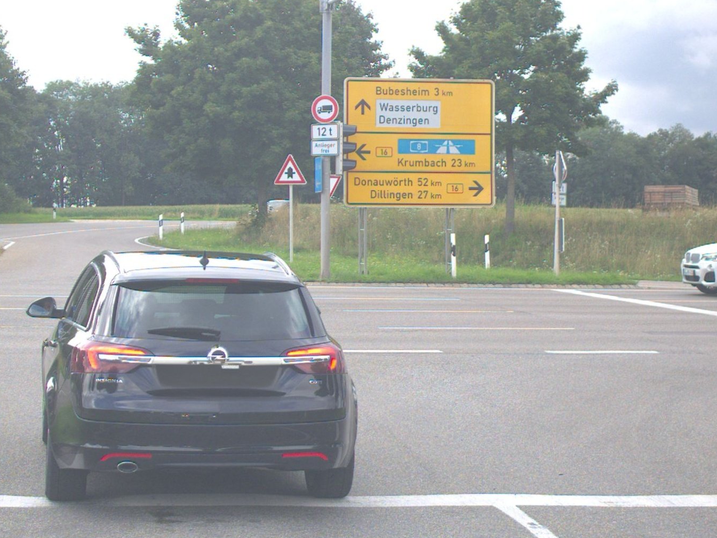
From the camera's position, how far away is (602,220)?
57636mm

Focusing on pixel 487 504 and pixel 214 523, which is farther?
pixel 487 504

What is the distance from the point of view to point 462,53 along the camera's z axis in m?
57.3

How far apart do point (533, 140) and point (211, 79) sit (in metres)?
15.9

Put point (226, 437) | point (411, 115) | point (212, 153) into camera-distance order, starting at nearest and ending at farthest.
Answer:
point (226, 437) < point (411, 115) < point (212, 153)

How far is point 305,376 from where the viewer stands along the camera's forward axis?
32.7ft

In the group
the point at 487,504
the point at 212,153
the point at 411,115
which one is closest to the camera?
the point at 487,504

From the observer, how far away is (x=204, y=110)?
68391 mm

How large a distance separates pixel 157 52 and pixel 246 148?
609 centimetres

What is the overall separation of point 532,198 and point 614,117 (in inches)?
332

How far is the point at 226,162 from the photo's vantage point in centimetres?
6915

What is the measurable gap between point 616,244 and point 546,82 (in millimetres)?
5294

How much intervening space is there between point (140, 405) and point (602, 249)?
46.6 m

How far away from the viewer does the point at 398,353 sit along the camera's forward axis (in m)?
22.6

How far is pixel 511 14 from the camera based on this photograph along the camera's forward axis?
57401 mm

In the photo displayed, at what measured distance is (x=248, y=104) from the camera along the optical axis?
68.6 metres

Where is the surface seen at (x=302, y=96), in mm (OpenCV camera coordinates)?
(-2086, -6412, 68486)

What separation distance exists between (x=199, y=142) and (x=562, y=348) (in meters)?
45.9

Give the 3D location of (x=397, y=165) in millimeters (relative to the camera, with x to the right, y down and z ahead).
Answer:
(864, -2273, 40309)

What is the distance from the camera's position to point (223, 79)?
68.5 meters

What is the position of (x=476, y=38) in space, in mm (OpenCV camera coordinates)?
(3712, -7219, 57675)

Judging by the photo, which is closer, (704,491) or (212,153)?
(704,491)

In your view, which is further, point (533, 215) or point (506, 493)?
point (533, 215)
